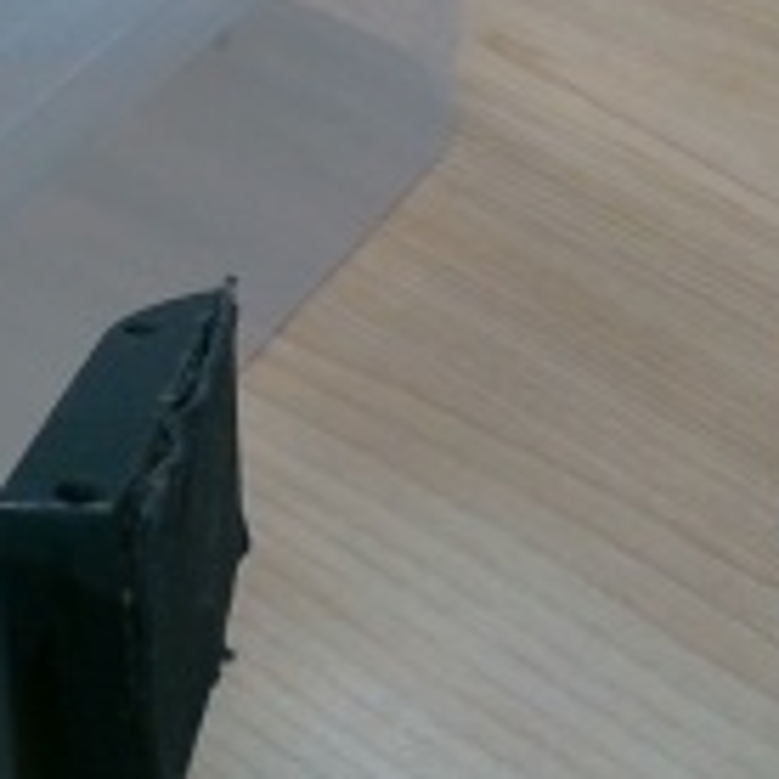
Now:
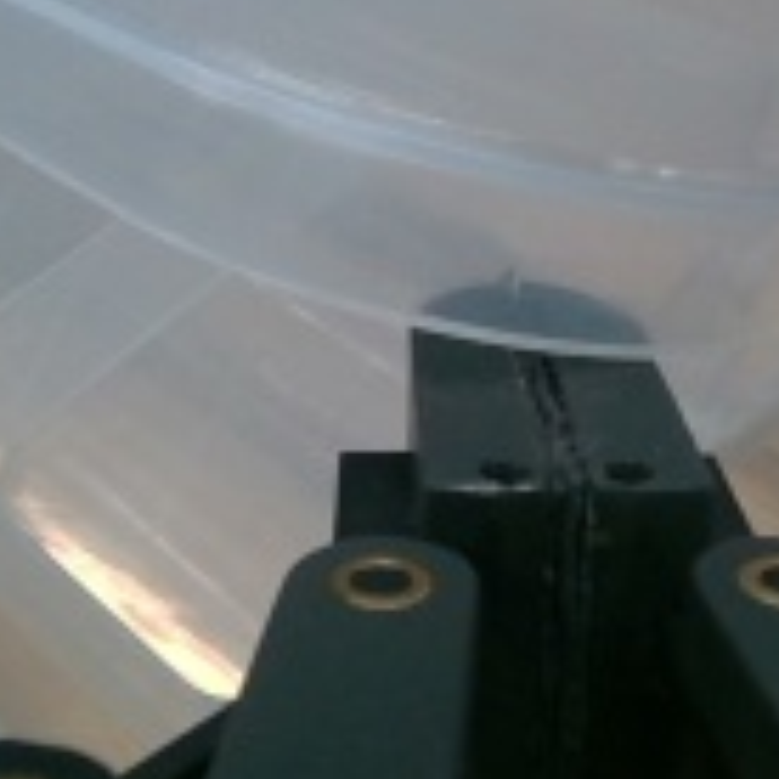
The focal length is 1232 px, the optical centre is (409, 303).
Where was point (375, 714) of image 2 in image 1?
on the gripper
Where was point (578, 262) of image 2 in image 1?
out of view
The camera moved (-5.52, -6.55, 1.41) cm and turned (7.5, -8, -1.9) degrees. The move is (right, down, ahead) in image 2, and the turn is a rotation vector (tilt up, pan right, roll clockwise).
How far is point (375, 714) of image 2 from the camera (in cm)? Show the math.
Match in image 1: it moves with the camera, so can't triangulate
Depth by eye ≈ 6.3 cm
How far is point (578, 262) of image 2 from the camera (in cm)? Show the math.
Match in image 1: out of view, so can't triangulate
Depth by eye ≈ 12.1 cm
